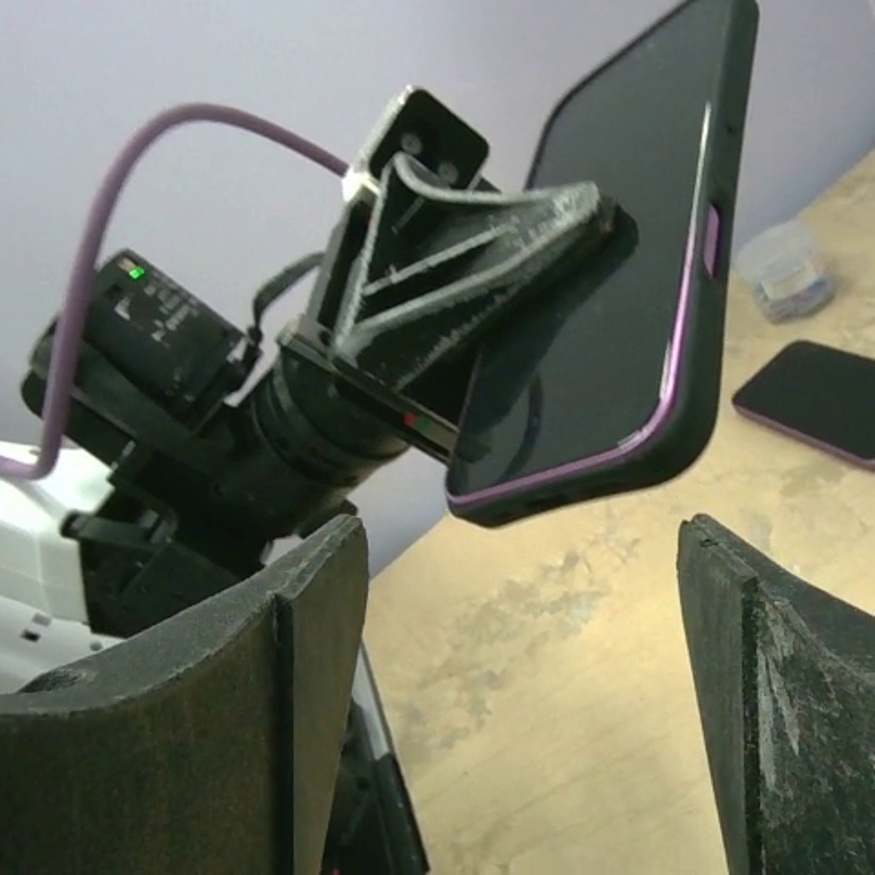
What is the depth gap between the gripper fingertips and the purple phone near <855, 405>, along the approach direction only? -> ~236 millimeters.
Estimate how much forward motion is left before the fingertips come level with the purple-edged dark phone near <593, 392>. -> ~29 millimeters.
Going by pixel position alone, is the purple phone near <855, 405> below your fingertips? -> No.
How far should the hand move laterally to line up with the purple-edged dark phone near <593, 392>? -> Right: 14 millimeters.
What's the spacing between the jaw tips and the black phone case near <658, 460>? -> ~29 millimeters.
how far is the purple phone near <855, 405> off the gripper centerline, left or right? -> Right: 197 millimeters.
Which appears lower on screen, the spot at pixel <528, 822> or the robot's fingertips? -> The spot at pixel <528, 822>.
